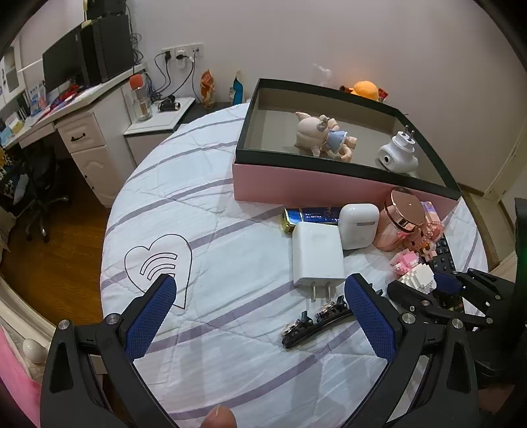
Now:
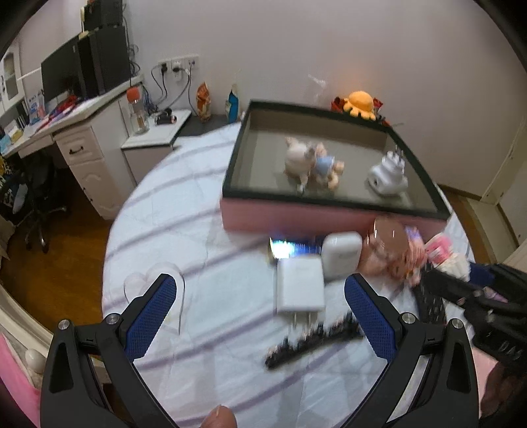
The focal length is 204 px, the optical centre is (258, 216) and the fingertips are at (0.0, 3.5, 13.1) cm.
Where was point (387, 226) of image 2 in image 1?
[403, 198]
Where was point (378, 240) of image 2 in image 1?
[396, 210]
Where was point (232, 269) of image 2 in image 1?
[244, 239]
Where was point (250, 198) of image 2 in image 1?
[263, 164]
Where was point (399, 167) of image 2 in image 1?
[410, 144]
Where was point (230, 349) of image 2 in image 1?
[241, 327]
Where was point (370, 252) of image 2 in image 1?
[387, 224]
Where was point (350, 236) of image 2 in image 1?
[368, 206]
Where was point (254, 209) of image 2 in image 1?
[267, 177]
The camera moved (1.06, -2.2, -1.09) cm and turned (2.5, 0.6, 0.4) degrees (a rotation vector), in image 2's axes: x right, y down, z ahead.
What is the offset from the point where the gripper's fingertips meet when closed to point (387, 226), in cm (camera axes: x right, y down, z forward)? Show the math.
Same point in image 1: (403, 198)
Lens distortion: too large to triangulate
Depth by eye: about 17.0 cm
Right of the camera: about 12.6 cm
Down from the camera: about 0.9 cm
From the fingertips = (right, down, depth) - fingertips = (12.6, 0.9, 17.0) - (0.0, 3.5, 13.1) = (12.6, -2.6, 3.9) cm
Between the fingers? no
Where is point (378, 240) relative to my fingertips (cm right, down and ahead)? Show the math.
Same point in image 1: (396, 210)
Lens distortion: too large to triangulate
Depth by eye: about 16.0 cm
Right of the camera: about 10.9 cm
Down from the camera: about 2.1 cm
From the fingertips = (right, down, depth) - fingertips = (10.9, 2.1, 16.0) - (0.0, 3.5, 13.1) = (10.9, -1.4, 2.9) cm
Between the fingers? no
